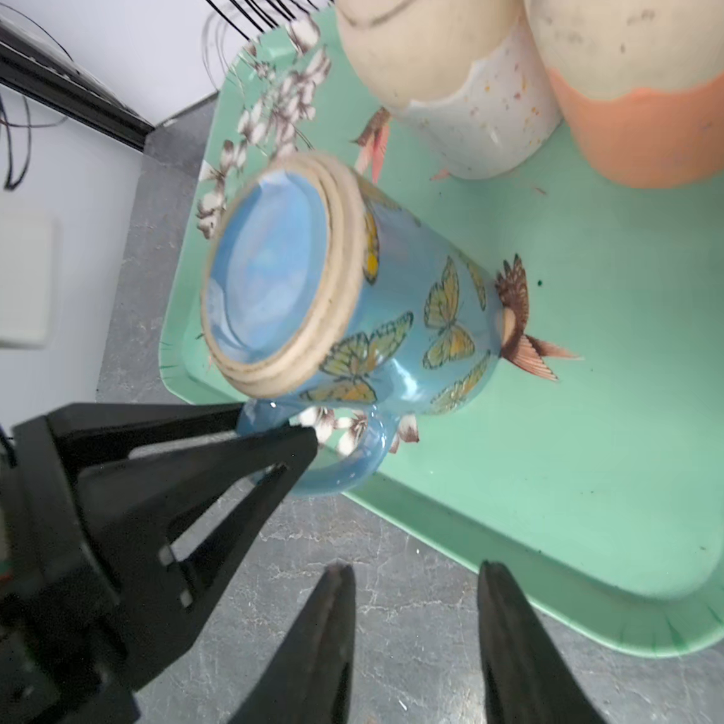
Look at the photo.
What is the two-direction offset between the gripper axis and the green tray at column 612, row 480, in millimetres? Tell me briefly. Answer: You'd move 81 millimetres right and 40 millimetres down.
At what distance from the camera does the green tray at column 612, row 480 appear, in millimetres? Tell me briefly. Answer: Maybe 179 millimetres.
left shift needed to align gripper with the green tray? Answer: no
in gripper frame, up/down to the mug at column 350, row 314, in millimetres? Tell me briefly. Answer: Just 38 millimetres up.
